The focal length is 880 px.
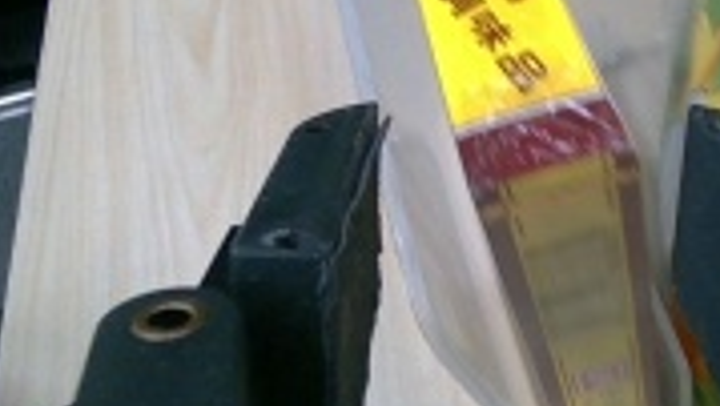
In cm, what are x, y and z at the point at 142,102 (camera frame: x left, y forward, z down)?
(7.9, 32.7, -3.7)

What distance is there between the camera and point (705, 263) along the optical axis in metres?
0.094

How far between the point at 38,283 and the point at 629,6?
20.9 centimetres

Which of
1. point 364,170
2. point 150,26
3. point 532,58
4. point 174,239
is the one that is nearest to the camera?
point 364,170

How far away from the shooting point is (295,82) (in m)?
0.311

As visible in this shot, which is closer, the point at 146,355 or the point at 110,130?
the point at 146,355

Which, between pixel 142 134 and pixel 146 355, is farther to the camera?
pixel 142 134

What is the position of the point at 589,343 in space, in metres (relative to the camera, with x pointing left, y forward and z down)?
(-0.041, 0.156, 0.025)

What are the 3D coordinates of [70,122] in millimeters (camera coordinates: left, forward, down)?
(106, 331, -30)

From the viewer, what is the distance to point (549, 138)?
11.9 cm

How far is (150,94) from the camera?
1.075 feet

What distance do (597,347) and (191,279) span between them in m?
0.155

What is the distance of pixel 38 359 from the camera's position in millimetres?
282

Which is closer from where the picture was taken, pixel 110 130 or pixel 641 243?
pixel 641 243

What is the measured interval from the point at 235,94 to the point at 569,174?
214 millimetres

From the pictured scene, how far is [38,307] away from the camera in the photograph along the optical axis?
11.51 inches

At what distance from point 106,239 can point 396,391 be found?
0.115 m

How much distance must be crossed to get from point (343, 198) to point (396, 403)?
16.9 cm

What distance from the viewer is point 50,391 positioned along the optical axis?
27.6cm

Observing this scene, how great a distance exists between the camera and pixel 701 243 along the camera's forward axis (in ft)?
0.312

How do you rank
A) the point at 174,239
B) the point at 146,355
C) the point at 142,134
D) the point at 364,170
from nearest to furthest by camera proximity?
the point at 146,355 → the point at 364,170 → the point at 174,239 → the point at 142,134

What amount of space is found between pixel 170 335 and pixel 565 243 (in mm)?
75

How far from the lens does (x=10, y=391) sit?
0.279 m
